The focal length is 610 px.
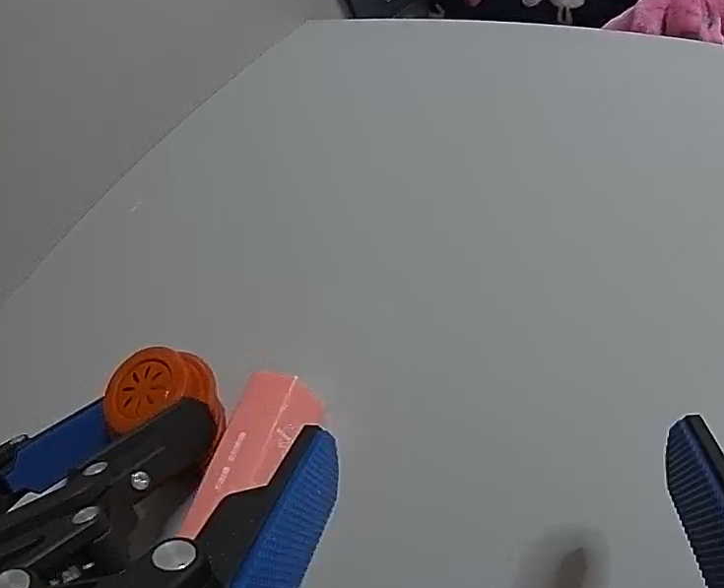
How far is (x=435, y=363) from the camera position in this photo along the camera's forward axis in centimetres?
19.2

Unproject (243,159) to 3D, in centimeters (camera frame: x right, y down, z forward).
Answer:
(-7.2, -7.8, 34.8)

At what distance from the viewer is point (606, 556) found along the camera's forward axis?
13.0cm

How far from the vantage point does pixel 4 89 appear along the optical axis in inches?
13.72

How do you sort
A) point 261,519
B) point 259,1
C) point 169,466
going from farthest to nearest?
point 259,1, point 169,466, point 261,519

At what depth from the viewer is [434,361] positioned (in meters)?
0.19

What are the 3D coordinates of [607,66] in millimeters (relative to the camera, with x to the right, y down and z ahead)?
(112, -109, 254)

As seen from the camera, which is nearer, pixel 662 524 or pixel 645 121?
pixel 662 524

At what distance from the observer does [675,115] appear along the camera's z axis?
0.700ft

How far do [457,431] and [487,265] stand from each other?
0.210ft

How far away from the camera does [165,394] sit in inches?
7.65

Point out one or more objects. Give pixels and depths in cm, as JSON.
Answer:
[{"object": "pink box", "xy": [262, 443], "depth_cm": 17.9}, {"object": "lid", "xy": [154, 389], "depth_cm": 19.8}]

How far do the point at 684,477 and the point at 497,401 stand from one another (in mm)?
77

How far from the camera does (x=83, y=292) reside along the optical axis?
1.125ft

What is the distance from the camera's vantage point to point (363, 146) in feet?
0.97

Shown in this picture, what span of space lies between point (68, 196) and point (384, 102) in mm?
252

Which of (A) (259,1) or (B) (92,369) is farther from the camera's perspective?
(A) (259,1)

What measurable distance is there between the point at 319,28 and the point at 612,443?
40.6cm
